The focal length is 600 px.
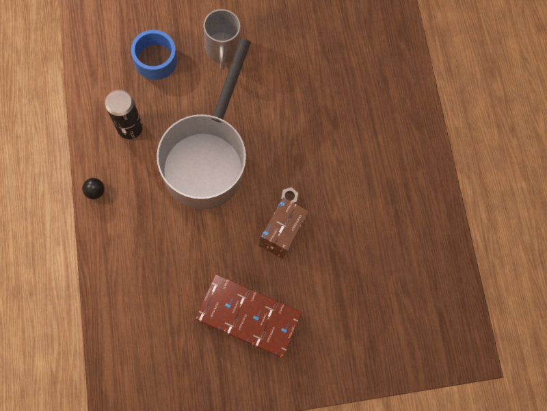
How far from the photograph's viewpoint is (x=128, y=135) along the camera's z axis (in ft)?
4.020

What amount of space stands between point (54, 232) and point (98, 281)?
72.7cm

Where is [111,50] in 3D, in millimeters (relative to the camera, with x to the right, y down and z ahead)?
(-350, -334, 1295)

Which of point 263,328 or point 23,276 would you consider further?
point 23,276

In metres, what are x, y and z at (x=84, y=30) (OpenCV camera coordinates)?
(-0.409, -0.378, 1.302)

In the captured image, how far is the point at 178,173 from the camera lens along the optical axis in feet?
4.053

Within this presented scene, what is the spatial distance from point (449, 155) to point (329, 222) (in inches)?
12.06

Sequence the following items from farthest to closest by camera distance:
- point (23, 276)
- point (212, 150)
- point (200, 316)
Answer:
point (23, 276) > point (212, 150) > point (200, 316)

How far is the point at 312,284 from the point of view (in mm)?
1205

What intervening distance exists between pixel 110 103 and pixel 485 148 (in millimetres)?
1338

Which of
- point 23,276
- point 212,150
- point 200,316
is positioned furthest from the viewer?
point 23,276

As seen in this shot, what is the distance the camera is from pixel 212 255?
3.949 ft

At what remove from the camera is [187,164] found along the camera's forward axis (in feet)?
4.074

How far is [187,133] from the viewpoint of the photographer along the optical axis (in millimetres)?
1239

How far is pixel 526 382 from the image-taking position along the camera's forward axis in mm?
1821

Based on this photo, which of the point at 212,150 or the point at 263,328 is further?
the point at 212,150

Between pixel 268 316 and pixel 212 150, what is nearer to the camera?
pixel 268 316

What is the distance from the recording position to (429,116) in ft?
4.314

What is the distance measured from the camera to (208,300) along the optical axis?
1.144 metres

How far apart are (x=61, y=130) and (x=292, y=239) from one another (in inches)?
43.00

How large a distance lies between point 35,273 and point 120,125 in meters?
0.825

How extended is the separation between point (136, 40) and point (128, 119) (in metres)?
0.207

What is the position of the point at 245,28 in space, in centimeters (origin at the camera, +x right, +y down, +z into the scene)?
(-6.3, -39.2, 133.3)
